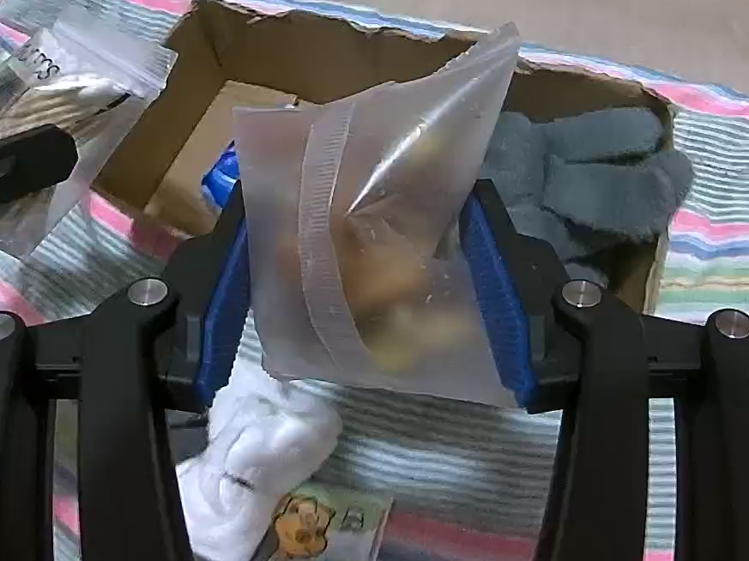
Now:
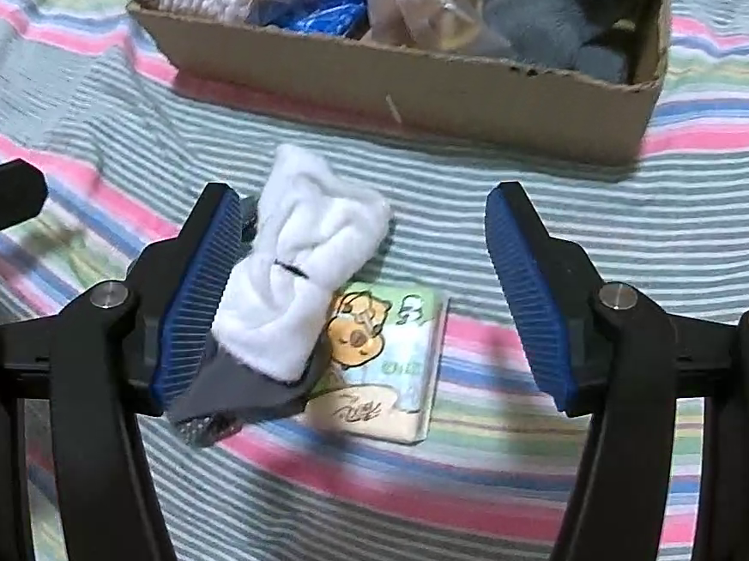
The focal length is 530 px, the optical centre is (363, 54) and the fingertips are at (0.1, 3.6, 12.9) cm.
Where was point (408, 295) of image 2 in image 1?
[352, 507]
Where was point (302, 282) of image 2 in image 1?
[249, 493]
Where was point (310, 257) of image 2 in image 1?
[258, 472]
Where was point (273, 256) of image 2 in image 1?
[222, 470]
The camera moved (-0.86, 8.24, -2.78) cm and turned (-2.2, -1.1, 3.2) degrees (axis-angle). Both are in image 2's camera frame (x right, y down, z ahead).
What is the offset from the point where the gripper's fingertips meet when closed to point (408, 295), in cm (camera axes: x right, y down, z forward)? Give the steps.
Match in image 1: (352, 507)
Lens distortion: too large to triangulate
Depth by eye ≈ 19.0 cm
Right of the camera ≈ 1.8 cm
Down from the camera ≈ 9.3 cm
From the fingertips = (right, down, depth) − fingertips = (1.8, 9.3, 19.0) − (0.1, 3.6, 12.9) = (1.7, 5.7, 6.1) cm
Between the fingers? no
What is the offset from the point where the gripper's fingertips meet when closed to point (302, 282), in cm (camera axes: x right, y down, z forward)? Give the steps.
Match in image 1: (249, 493)
Lens distortion: too large to triangulate
Depth by eye ≈ 18.6 cm
Right of the camera ≈ -2.3 cm
Down from the camera ≈ 8.6 cm
From the fingertips = (right, down, depth) − fingertips = (-2.3, 8.6, 18.6) − (0.1, 3.6, 12.9) = (-2.4, 5.0, 5.7) cm
Between the fingers? no
